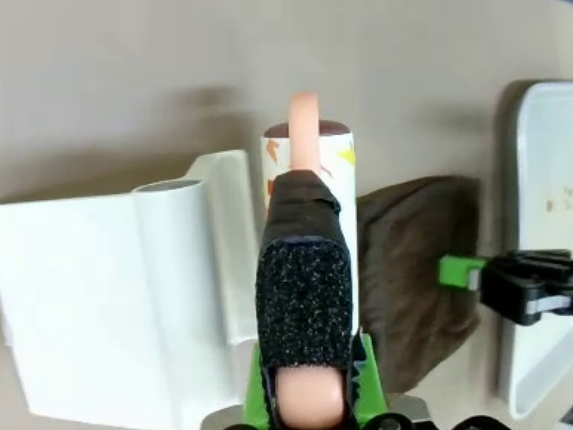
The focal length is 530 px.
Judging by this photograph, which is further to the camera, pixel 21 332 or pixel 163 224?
pixel 21 332

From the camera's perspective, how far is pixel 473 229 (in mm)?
452

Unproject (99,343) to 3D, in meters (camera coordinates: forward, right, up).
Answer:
(0.205, -0.076, -0.052)

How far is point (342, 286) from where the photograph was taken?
10.6cm

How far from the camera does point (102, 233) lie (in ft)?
0.632

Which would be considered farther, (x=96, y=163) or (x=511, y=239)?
(x=511, y=239)

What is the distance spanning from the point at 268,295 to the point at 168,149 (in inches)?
6.98

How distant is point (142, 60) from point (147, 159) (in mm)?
50

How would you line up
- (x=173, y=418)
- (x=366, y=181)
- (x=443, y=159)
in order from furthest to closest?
(x=443, y=159)
(x=366, y=181)
(x=173, y=418)

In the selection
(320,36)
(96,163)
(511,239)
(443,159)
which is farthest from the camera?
(511,239)

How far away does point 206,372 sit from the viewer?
18.6 cm

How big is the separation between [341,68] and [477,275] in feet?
0.567

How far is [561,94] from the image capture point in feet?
1.751

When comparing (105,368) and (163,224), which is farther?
(105,368)

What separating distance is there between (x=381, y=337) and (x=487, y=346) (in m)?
0.196

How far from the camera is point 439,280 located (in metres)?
0.421

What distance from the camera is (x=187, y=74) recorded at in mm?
268

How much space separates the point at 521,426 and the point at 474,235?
0.337 meters

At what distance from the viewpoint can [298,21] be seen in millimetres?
310

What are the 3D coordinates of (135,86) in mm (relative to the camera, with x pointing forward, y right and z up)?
(251, -74, 63)

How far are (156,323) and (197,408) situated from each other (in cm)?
3.5

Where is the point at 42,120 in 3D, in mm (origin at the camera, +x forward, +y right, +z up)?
(224, -111, 44)

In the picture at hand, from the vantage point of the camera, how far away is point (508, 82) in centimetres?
48.2
